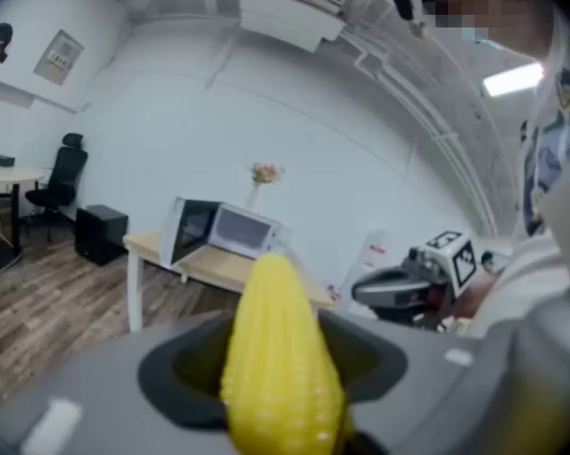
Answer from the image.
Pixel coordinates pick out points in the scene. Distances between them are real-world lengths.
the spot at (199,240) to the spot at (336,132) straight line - 1.76 m
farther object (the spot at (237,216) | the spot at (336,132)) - the spot at (336,132)
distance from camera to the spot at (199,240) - 0.67 m
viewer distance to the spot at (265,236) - 0.86 m
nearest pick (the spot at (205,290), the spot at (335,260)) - the spot at (205,290)
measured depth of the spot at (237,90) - 1.31 m
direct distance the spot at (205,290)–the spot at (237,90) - 2.09 m
